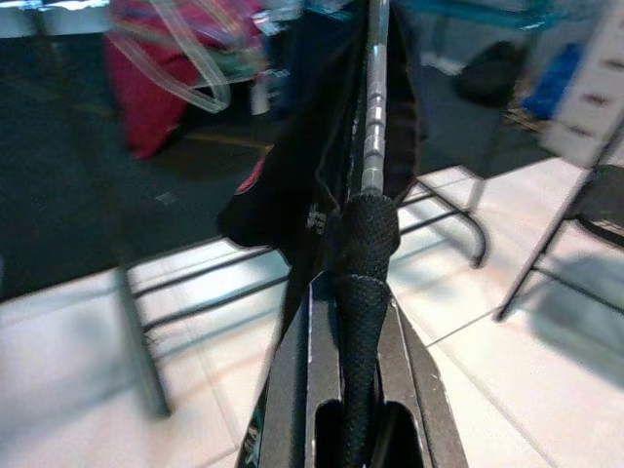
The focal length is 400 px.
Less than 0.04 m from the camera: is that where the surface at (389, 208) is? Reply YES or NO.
NO
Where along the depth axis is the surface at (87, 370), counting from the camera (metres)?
0.846 m
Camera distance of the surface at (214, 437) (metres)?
0.764 m
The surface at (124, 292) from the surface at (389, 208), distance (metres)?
0.988 m
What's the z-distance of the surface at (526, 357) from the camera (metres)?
0.914 m
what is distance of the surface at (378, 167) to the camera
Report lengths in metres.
0.103 m
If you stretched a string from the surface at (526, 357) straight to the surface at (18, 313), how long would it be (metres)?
1.191 m
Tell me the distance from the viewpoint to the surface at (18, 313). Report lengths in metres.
0.944 m
